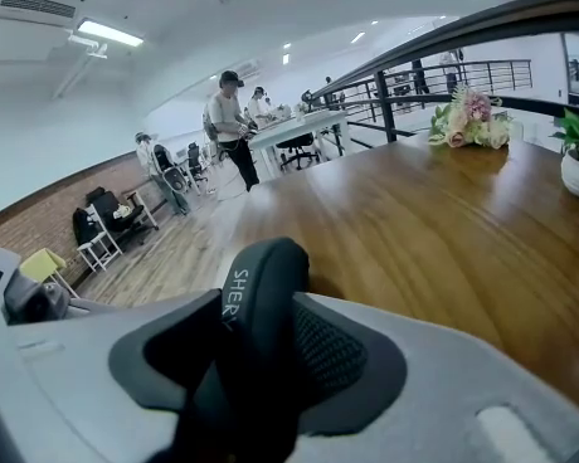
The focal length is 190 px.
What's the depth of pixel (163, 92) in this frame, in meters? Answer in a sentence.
From the viewpoint of this photo, pixel (163, 92) is 2.697 m away.

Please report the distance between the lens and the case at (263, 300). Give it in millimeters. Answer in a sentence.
Measured from the camera, the case at (263, 300) is 117 mm away.

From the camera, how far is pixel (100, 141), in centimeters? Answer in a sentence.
In camera coordinates, pixel (100, 141) has a depth of 215.5 cm.

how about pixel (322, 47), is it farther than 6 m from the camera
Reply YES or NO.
NO

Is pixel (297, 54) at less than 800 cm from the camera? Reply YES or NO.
YES

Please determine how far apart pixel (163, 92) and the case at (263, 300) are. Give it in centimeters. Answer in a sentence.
Measured in 3D, the distance from pixel (163, 92) to the case at (263, 300) is 456.2 cm.

